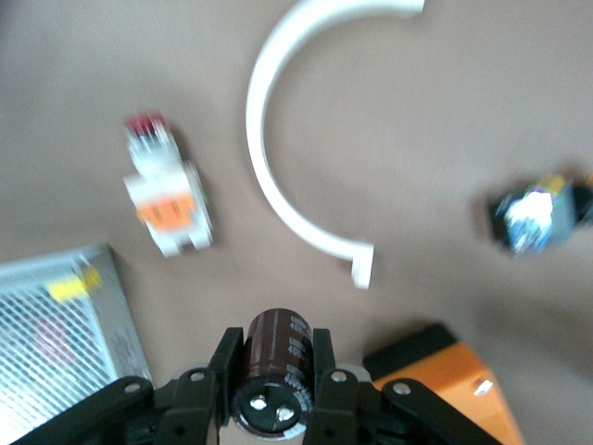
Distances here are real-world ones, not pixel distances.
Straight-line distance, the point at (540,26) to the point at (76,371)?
A string stretched from the point at (540,26) to the point at (76,371) would measure 36.1 cm.

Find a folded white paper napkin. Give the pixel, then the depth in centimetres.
I can't see the folded white paper napkin here.

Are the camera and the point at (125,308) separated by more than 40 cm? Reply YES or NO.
NO

